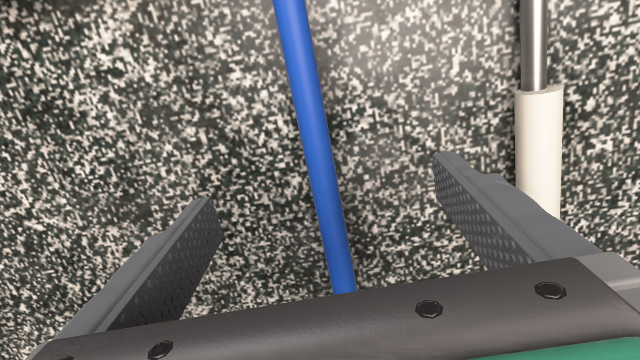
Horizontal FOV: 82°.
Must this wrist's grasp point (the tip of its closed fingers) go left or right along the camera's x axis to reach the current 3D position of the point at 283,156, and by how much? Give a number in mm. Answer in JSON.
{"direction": "left", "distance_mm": 23}

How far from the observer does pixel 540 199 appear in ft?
0.657

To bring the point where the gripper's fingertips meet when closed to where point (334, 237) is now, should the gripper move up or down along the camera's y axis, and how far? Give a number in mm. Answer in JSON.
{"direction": "down", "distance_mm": 25}

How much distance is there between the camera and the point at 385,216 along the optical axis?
22.8 centimetres

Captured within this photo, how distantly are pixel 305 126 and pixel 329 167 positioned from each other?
26mm

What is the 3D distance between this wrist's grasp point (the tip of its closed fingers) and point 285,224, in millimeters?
55

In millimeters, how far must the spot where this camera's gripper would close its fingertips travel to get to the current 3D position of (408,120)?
68

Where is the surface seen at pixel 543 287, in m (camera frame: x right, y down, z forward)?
(0.039, 0.019, 0.064)

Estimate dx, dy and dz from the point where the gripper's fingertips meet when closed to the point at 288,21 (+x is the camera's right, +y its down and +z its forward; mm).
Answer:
(-17, -85, -9)

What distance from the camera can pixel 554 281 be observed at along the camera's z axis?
65mm

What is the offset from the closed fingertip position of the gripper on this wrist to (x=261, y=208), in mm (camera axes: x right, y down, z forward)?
(-38, 9, 43)

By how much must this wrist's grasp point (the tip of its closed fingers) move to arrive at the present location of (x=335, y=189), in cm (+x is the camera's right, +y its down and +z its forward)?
(0.7, -0.3, 2.4)

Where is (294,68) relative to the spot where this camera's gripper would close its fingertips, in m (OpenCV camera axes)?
(-0.014, -0.064, -0.001)

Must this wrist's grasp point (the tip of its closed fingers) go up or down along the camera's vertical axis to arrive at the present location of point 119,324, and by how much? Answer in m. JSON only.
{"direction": "down", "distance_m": 0.032}

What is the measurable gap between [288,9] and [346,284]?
15.8 centimetres

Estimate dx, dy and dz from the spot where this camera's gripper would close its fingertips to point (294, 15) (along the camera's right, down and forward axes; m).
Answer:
(-0.014, -0.087, -0.010)

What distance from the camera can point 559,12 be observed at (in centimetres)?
18.7

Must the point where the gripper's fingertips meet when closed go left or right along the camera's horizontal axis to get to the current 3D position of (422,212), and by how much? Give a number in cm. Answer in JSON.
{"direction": "right", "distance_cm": 6.1}

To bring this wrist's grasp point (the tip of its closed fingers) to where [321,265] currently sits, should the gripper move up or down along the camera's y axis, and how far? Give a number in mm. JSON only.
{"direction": "down", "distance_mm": 47}
